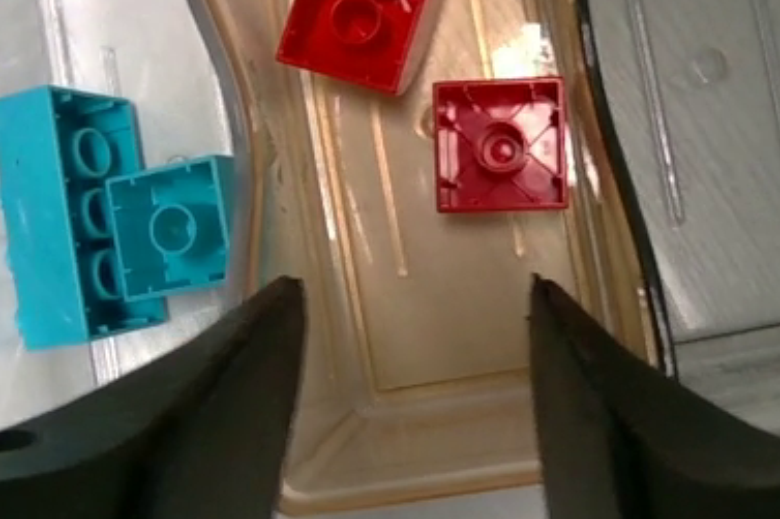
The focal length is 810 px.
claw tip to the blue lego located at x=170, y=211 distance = 8.3 cm
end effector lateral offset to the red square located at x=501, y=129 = 1.9 cm right
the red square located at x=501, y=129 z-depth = 19.9 cm
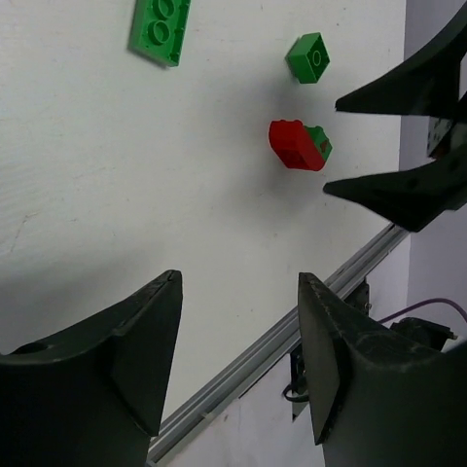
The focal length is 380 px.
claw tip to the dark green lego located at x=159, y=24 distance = 18.6 cm
